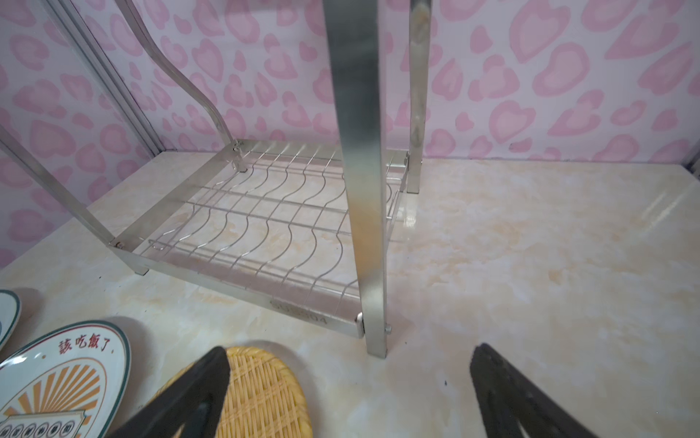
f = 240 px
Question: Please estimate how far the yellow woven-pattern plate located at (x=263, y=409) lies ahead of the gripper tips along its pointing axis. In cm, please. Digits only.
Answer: 7.0

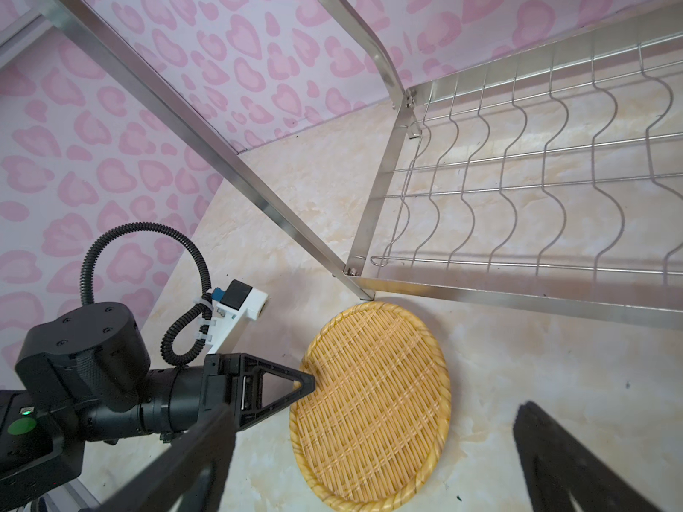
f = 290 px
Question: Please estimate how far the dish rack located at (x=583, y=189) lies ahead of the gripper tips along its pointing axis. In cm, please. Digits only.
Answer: 23.3

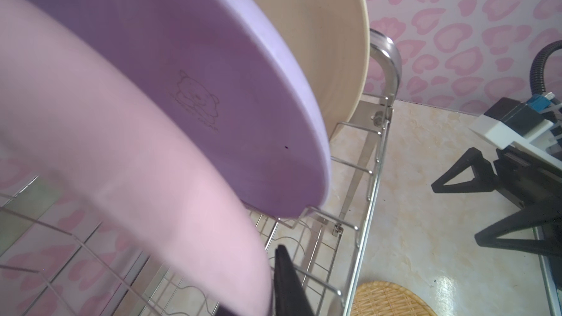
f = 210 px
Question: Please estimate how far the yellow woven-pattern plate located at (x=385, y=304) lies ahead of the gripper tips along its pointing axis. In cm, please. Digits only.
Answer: 14.3

